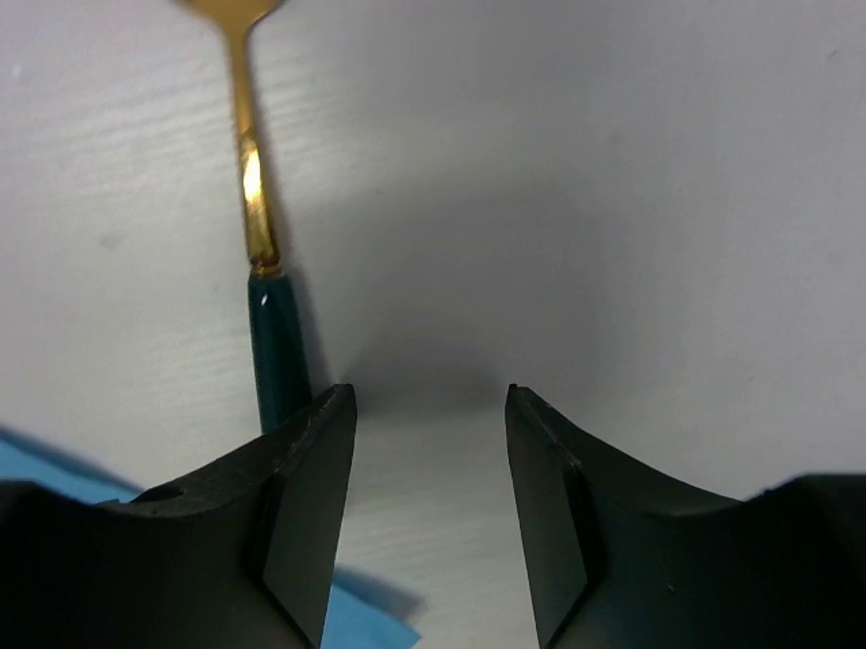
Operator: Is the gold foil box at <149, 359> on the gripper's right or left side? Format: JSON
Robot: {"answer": null}
